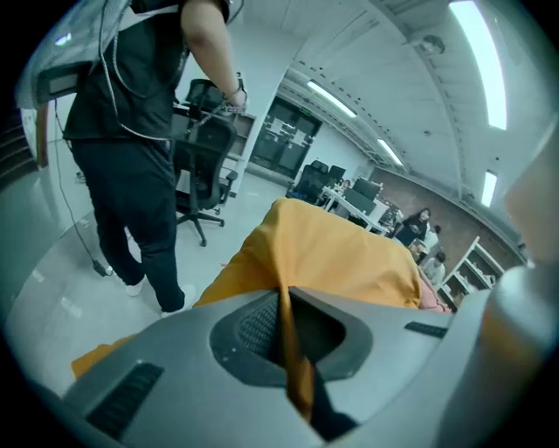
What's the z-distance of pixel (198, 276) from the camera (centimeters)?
Maybe 86.0cm.
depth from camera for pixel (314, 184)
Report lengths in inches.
It's 88.1in away.
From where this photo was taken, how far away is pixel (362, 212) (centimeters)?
About 203.5cm from the camera.
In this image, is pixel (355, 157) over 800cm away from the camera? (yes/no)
No
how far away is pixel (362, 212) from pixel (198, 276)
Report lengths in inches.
It comes to 93.6in.
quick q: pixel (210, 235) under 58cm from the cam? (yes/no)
No
